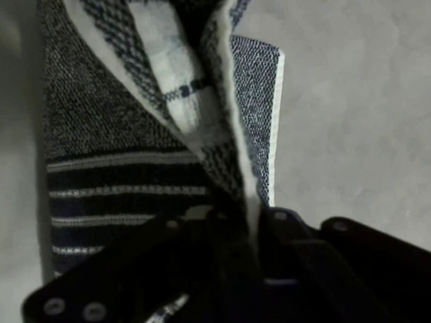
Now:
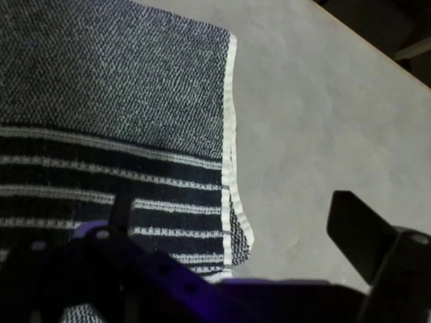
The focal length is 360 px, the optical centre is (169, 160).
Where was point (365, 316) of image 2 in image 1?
on the gripper
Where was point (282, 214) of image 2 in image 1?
[347, 168]
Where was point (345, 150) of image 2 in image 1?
[412, 83]
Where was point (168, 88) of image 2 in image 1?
hidden
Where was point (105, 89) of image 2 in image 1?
hidden
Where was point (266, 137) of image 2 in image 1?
[327, 96]
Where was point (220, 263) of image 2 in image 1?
hidden
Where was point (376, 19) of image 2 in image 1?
out of view
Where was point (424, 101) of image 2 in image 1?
out of view
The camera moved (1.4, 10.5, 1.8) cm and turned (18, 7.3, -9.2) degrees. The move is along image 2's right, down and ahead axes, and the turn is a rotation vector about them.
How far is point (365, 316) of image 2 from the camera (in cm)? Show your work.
In image 1: it moves with the camera, so can't triangulate
Depth: about 7.4 cm
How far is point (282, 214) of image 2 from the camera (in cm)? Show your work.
In image 1: (347, 168)
Lens distortion: small
Without the rotation = (347, 168) rotated by (-18, -7.3, 9.2) degrees = (290, 308)
Parallax in y = 308 - 214 = 94 px
Pixels from centre = 308 - 160 = 148 px
Depth = (focal length * move down - pixels from centre * move ahead) / parallax = (360 * 10.5 - 148 * 1.8) / 94 = (3780 - 266.4) / 94 = 3513.6 / 94 = 37.4 cm
